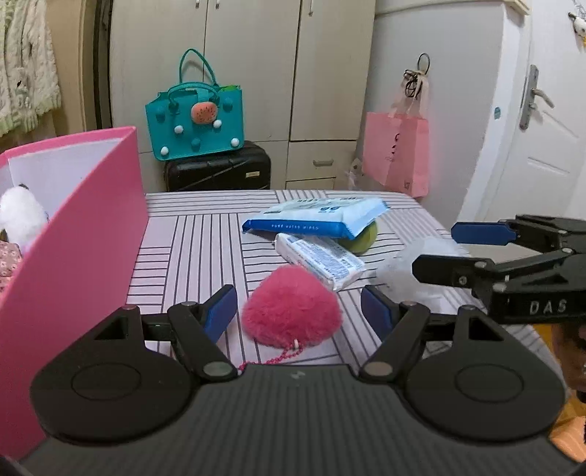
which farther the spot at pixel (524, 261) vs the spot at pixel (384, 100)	The spot at pixel (384, 100).
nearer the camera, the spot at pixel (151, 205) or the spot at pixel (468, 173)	The spot at pixel (151, 205).
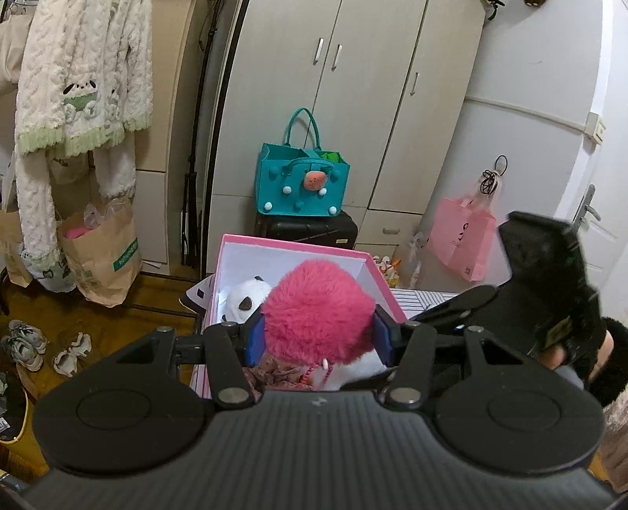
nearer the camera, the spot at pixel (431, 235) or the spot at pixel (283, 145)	The spot at pixel (283, 145).
